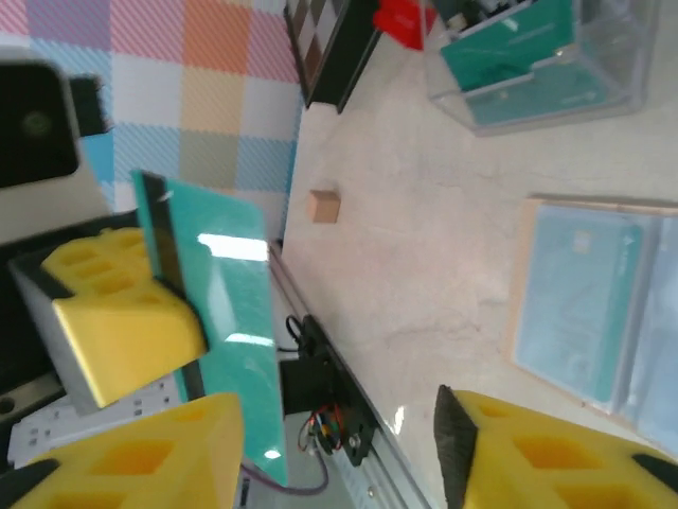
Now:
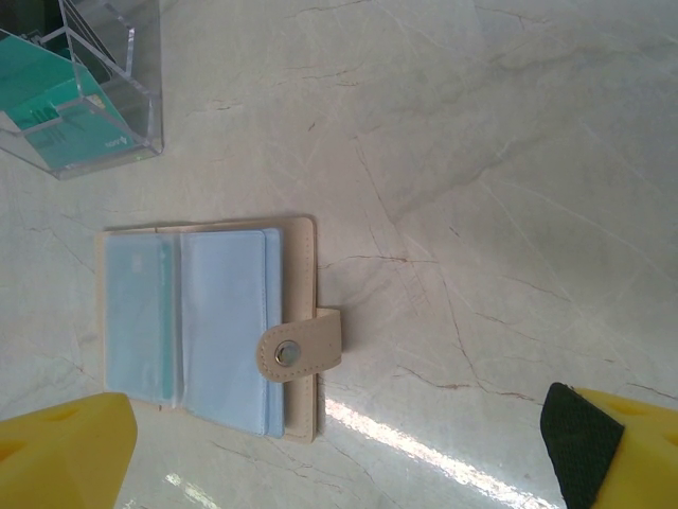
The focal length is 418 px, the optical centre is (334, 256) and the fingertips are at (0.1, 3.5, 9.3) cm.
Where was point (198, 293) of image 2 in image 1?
[676, 296]
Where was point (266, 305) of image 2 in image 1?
out of view
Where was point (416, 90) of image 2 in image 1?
out of view
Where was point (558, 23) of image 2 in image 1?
out of view
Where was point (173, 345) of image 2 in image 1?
[624, 346]
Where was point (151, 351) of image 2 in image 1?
[588, 343]
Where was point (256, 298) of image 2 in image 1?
out of view
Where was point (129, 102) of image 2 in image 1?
[613, 44]
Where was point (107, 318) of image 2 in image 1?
[528, 291]
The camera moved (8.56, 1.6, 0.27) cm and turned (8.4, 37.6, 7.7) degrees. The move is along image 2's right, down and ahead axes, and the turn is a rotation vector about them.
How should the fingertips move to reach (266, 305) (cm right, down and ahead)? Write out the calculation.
In image 1: out of view, so can't triangulate
Depth by eye ≈ 19.3 cm
Right of the camera = (x - centre x) · depth / focal length = (266 - 334) · 19.3 / 418 = -3.1 cm
Down from the camera = (y - centre y) · depth / focal length = (305 - 256) · 19.3 / 418 = 2.3 cm
From the fingertips = (right, down, depth) - fingertips = (-3.1, 2.3, 19.3) - (0.1, 3.5, 9.3) = (-3.2, -1.2, 10.0) cm
Between the fingers? no
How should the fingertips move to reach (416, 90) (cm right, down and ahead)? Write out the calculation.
In image 1: out of view, so can't triangulate
Depth by eye ≈ 17.0 cm
Right of the camera = (x - centre x) · depth / focal length = (416 - 334) · 17.0 / 418 = 3.3 cm
Down from the camera = (y - centre y) · depth / focal length = (90 - 256) · 17.0 / 418 = -6.8 cm
From the fingertips = (right, down, depth) - fingertips = (3.3, -6.8, 17.0) - (0.1, 3.5, 9.3) = (3.2, -10.3, 7.7) cm
Between the fingers? no
